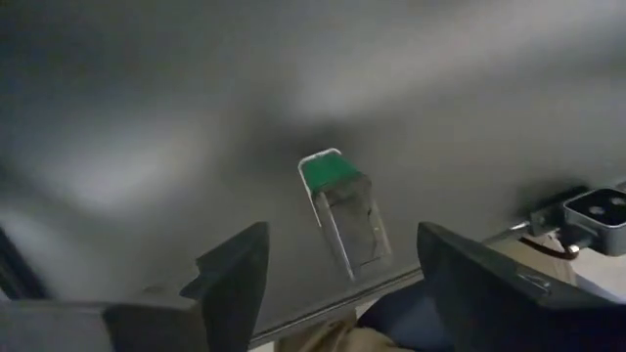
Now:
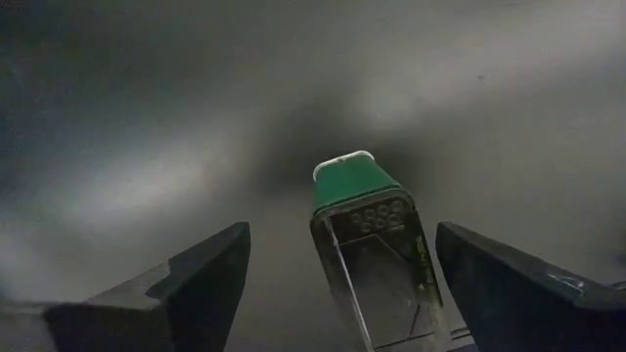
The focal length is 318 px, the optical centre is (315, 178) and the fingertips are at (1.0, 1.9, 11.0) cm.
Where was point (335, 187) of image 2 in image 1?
[320, 174]
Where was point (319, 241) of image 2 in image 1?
[318, 206]
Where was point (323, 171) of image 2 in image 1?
[307, 164]
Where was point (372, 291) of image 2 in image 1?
[349, 233]
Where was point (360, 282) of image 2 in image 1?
[342, 228]
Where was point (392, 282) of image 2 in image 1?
[360, 227]
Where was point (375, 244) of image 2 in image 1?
[350, 205]
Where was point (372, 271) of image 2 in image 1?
[349, 221]
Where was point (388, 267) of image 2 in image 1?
[358, 218]
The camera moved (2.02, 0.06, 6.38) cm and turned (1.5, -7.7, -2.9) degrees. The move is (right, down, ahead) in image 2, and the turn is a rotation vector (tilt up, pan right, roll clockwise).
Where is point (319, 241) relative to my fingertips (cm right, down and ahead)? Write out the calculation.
Same point in image 1: (318, 206)
Lens distortion: small
Corrected for the turn = (318, 206) rotated by (-1.5, 7.7, 2.9) degrees = (359, 216)
Disparity in x = 359 − 319 = 40 px
Pixels from centre = 359 − 315 = 44 px
Depth = (focal length × move right − pixels from centre × move ahead) / disparity = (318 × 2.02 − 44 × 6.38) / 40 = (642.36 − 280.72) / 40 = 361.64 / 40 = 9.0 cm
Right of the camera = (x − centre x) × depth / focal length = (319 − 315) × 9.0 / 318 = 0.1 cm
Down from the camera = (y − centre y) × depth / focal length = (241 − 178) × 9.0 / 318 = 1.8 cm
From the fingertips = (right, down, depth) − fingertips = (0.1, 1.8, 9.0) − (1.0, 1.9, 11.0) = (-0.9, -0.1, -2.0) cm
Between the fingers? yes
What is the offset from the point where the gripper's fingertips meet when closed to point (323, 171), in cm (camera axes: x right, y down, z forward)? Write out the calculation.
Same point in image 1: (307, 164)
Lens distortion: small
Corrected for the turn = (307, 164) rotated by (-1.5, 7.7, 2.9) degrees = (350, 173)
Disparity in x = 350 − 323 = 27 px
Pixels from centre = 350 − 315 = 35 px
Depth = (focal length × move right − pixels from centre × move ahead) / disparity = (318 × 2.02 − 35 × 6.38) / 27 = (642.36 − 223.3) / 27 = 419.06 / 27 = 15.5 cm
Right of the camera = (x − centre x) × depth / focal length = (323 − 315) × 15.5 / 318 = 0.4 cm
Down from the camera = (y − centre y) × depth / focal length = (171 − 178) × 15.5 / 318 = -0.3 cm
From the fingertips = (right, down, depth) − fingertips = (0.4, -0.3, 15.5) − (1.0, 1.9, 11.0) = (-0.6, -2.2, 4.5) cm
Between the fingers? no
